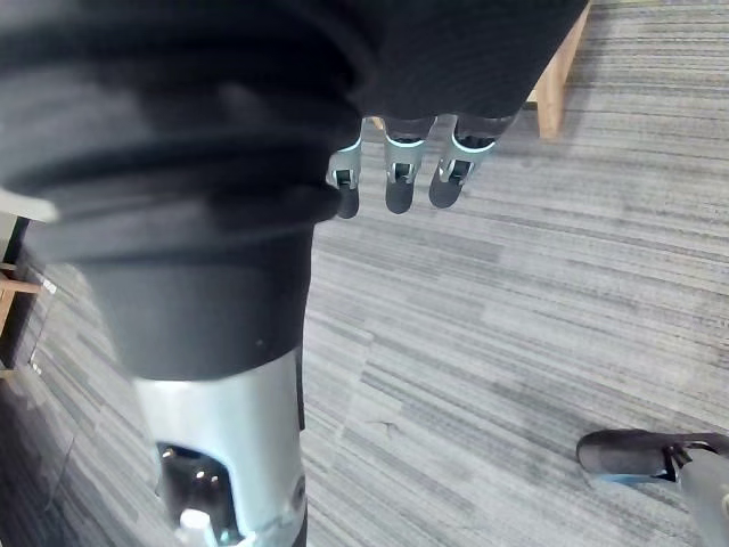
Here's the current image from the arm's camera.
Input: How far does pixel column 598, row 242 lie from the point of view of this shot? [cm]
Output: 51.7 cm.
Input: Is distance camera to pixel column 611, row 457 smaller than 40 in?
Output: Yes.
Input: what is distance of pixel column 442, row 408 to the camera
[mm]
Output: 597 mm.
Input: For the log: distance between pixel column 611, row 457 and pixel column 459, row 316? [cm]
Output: 27.9 cm.
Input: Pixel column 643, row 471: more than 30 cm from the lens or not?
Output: Yes.
